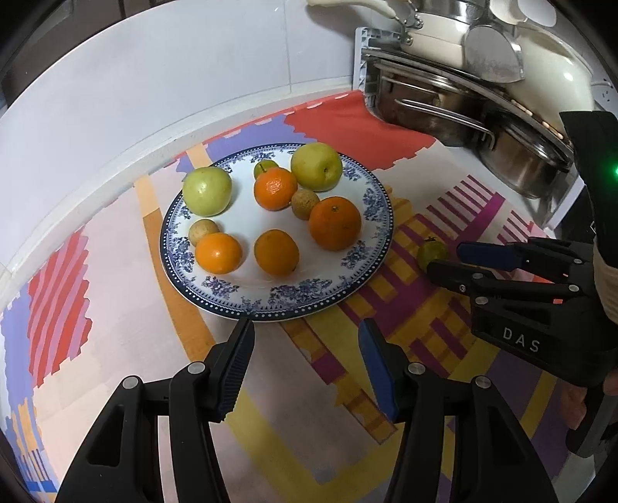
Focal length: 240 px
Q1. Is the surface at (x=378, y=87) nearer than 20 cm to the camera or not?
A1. nope

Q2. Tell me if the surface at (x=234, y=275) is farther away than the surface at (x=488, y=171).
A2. nope

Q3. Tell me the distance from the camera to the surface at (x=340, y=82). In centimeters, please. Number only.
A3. 34.4

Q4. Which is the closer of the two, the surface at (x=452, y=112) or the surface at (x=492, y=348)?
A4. surface at (x=492, y=348)

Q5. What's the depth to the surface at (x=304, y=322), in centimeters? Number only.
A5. 16.2

